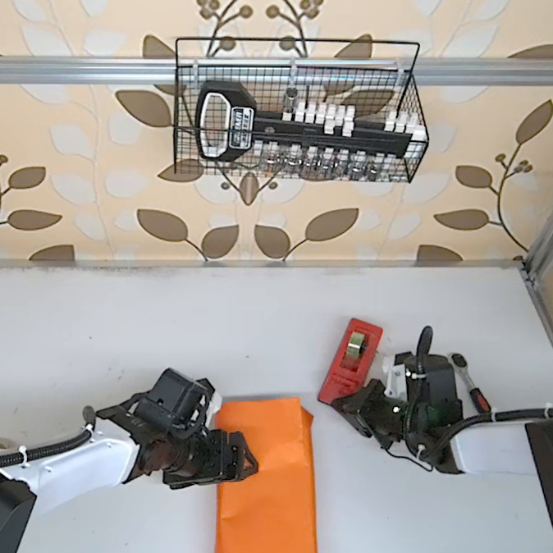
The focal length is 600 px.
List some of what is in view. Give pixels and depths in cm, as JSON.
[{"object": "socket set black rail", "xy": [229, 126], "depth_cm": 85.8}]
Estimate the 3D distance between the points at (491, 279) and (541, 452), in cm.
74.6
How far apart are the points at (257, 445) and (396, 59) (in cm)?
62.6
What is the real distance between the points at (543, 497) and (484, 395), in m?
0.501
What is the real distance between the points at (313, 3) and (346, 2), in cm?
4.8
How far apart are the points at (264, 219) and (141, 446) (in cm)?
65.6
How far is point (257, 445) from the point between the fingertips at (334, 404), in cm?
16.9
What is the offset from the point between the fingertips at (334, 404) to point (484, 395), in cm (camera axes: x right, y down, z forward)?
26.0, -1.0, 3.2
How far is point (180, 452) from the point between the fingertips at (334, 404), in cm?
33.1
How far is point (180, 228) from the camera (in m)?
1.197
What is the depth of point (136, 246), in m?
1.233
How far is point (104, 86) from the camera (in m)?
0.973
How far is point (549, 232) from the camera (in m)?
1.176
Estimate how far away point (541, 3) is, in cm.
87.1
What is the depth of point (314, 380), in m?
1.053
